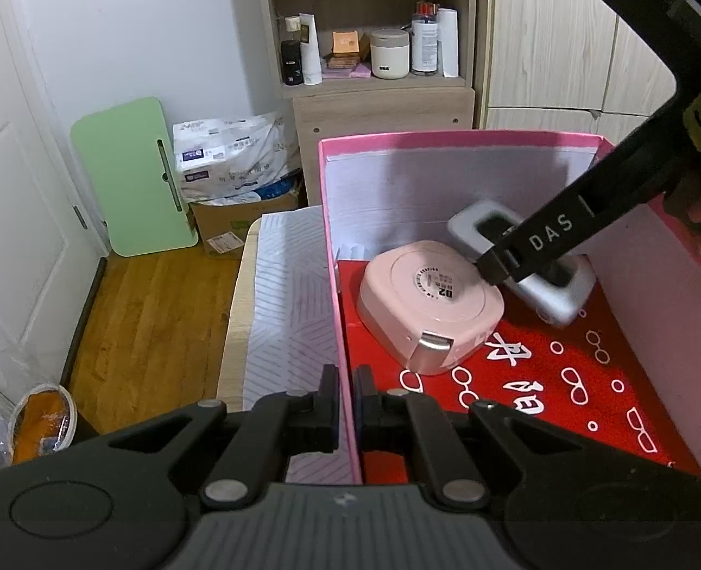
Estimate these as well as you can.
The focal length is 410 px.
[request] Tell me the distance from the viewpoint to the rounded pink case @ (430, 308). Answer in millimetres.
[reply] 218 mm
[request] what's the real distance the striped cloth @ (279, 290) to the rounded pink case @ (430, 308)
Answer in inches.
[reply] 4.7 in
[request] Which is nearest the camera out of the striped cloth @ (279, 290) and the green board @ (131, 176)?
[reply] the striped cloth
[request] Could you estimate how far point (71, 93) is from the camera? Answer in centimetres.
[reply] 104.3 cm
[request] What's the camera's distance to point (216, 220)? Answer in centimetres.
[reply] 128.5 cm
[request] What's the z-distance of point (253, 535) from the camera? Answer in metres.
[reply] 0.049 m
